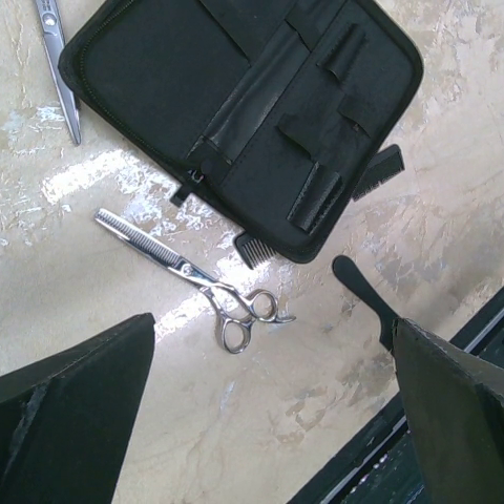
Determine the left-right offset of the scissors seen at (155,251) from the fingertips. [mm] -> Maybe 86 mm to the left.
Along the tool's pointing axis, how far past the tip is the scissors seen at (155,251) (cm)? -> I'd say 11 cm.
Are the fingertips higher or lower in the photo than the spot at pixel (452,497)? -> In the photo, the fingertips appear higher than the spot at pixel (452,497).
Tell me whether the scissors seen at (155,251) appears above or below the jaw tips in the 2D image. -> The scissors seen at (155,251) appears above the jaw tips in the 2D image.
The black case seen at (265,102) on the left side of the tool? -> yep
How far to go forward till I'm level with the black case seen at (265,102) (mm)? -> Around 206 mm to go.
